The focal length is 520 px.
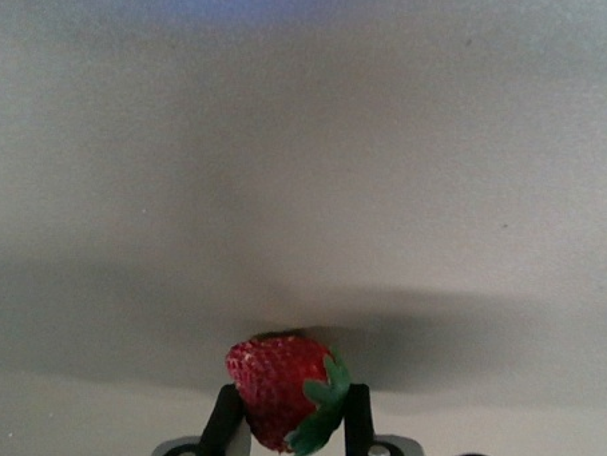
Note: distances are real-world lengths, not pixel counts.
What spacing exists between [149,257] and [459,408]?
10.5 centimetres

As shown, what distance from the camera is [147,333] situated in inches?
6.23

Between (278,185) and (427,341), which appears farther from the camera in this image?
(427,341)

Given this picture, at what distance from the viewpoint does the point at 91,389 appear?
0.577 feet

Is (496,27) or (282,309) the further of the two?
(282,309)

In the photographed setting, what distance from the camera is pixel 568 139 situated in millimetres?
111

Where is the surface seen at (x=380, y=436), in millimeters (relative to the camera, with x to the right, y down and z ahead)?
(20, 53, 131)

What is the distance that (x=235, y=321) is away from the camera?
152 mm

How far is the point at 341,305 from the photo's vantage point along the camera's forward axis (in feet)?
0.473

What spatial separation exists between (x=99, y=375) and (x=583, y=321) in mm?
148

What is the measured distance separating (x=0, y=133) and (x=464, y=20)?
4.32 inches

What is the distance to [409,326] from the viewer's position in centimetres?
14.6

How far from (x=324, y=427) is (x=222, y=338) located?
0.131 ft

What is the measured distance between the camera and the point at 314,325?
14.9 cm

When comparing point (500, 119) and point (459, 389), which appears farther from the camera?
point (459, 389)

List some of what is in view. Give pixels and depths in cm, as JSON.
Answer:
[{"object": "strawberry", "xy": [284, 389], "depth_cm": 13.8}]

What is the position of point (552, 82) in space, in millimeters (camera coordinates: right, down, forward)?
(52, -31, 105)

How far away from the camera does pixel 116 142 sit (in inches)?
4.93
